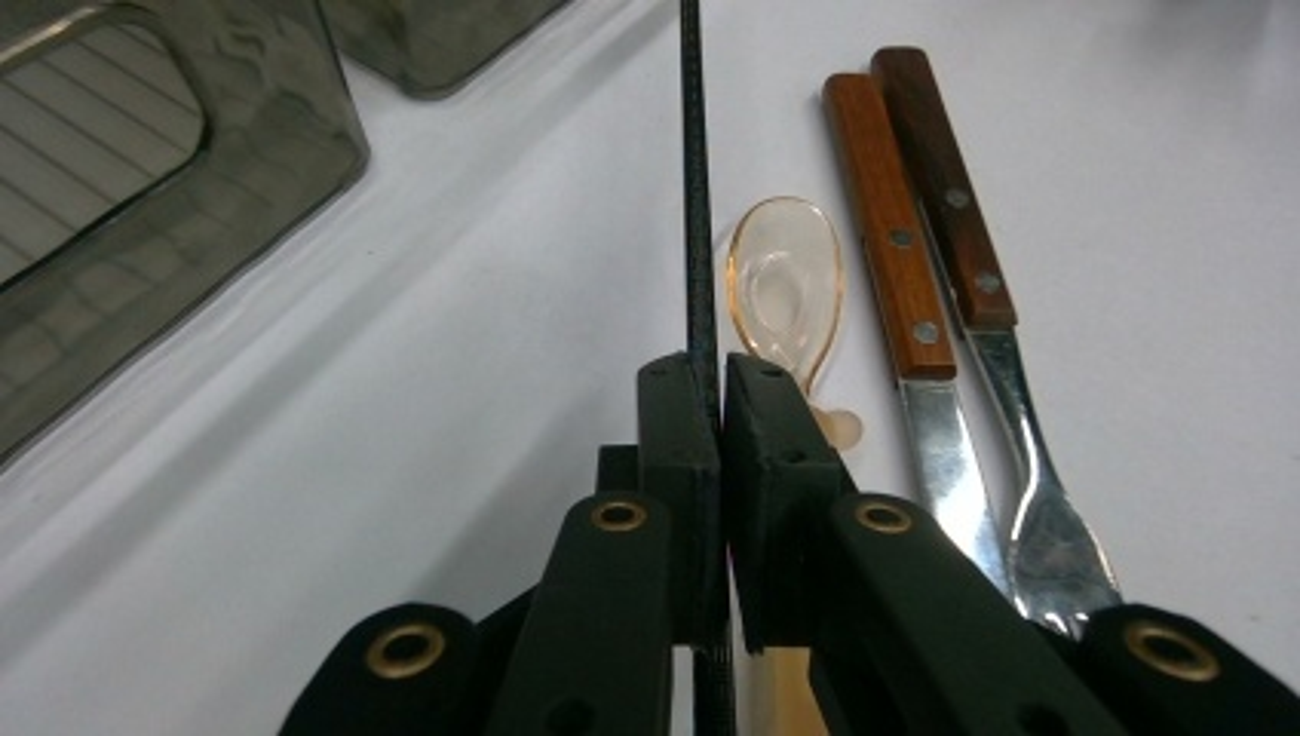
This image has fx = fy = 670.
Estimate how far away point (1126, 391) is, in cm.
16.3
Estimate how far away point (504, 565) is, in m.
0.129
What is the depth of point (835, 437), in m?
0.135
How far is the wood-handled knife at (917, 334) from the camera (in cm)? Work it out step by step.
Physical size ~ 1.3 cm
Edge pixels: (888, 342), (945, 328)
Size in the image = sqrt((945 - 888)**2 + (342 - 328)**2) = 59 px
Distance = focal length * physical size / size in the image = 670 * 1.3 / 59 = 14.8 cm
